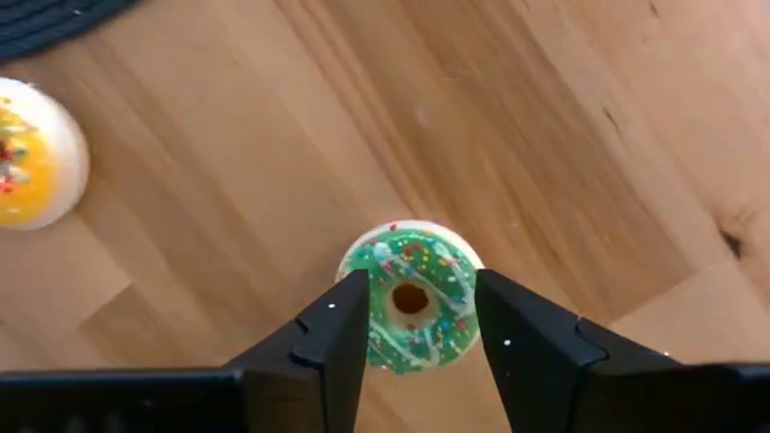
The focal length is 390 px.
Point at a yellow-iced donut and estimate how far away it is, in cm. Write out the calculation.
Position in the image: (43, 155)
Edge pixels: (43, 94), (43, 225)
Apparent size = 225 − 94 = 131 px
True size ≈ 4.3 cm
Distance from the camera = focal length × true size / apparent size = 390 × 4.3 / 131 = 12.8 cm
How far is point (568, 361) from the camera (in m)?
0.061
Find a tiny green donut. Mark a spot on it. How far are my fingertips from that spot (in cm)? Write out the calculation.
Where the fingertips would meet: at (428, 285), depth ≈ 10.9 cm
Tiny green donut: at (421, 262), depth ≈ 11.6 cm
Forward = object depth − fingertip depth = 11.6 − 10.9 = 0.7 cm
Right of the fingertips ≈ -0.1 cm
Down from the fingertips ≈ -0.5 cm
Straight-line distance = √(forward² + right² + down²) = √(0.7² + (-0.1)² + (-0.5)²) = 0.9 cm
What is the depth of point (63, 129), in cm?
12.8
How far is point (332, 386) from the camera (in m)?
0.065
